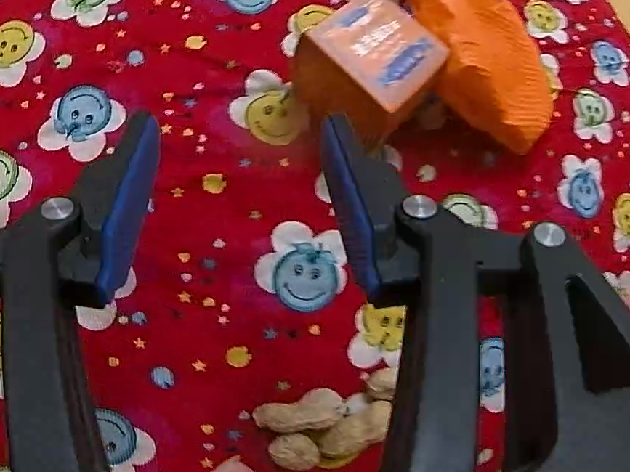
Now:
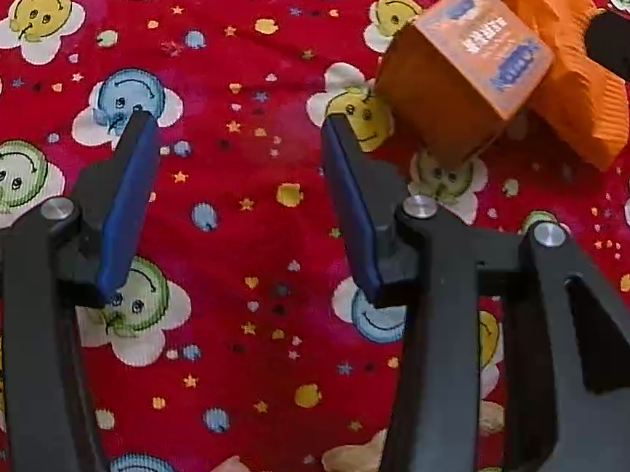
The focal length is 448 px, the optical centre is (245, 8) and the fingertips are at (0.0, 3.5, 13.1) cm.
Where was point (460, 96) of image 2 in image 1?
[354, 93]
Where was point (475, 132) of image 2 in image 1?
[372, 125]
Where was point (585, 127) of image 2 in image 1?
[492, 115]
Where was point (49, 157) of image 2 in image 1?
[20, 161]
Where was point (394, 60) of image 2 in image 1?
[300, 66]
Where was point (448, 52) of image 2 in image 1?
[338, 56]
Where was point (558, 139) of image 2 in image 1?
[471, 127]
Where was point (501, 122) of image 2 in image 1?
[390, 115]
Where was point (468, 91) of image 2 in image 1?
[357, 89]
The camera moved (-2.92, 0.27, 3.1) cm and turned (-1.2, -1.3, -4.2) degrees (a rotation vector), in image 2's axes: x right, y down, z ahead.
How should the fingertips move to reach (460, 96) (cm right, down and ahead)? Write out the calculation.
In image 1: (354, 93)
Lens distortion: too large to triangulate
Depth by eye ≈ 13.5 cm
Right of the camera ≈ 7.2 cm
Down from the camera ≈ 2.9 cm
From the fingertips = (right, down, depth) - fingertips = (7.2, 2.9, 13.5) - (0.0, 3.5, 13.1) = (7.2, -0.6, 0.4) cm
Would closing now pinch that exact spot? no
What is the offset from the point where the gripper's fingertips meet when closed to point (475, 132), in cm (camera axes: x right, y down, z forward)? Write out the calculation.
In image 1: (372, 125)
Lens distortion: too large to triangulate
Depth by eye ≈ 13.5 cm
Right of the camera ≈ 7.9 cm
Down from the camera ≈ 4.3 cm
From the fingertips = (right, down, depth) - fingertips = (7.9, 4.3, 13.5) - (0.0, 3.5, 13.1) = (7.9, 0.8, 0.4) cm
Would closing now pinch that exact spot? no
